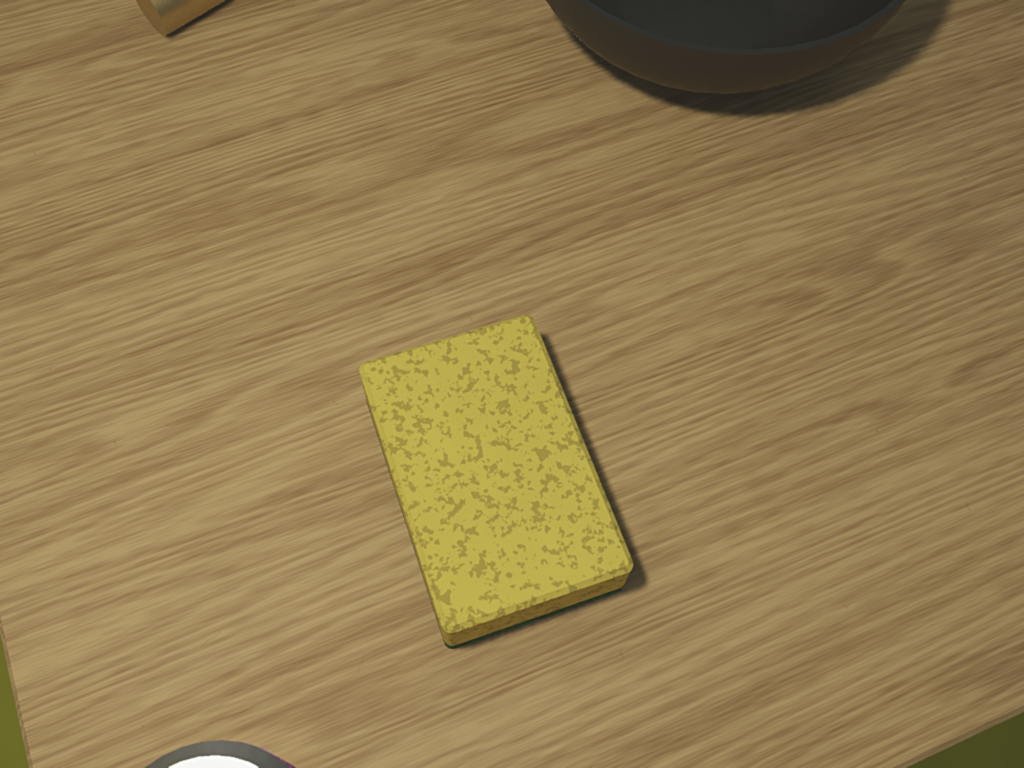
the sponge at (493, 481) depth estimate (mm):
381
direct distance the spot at (527, 398)–the sponge at (493, 481) (mm):
35
the spot at (466, 230) range from camera (mm):
464
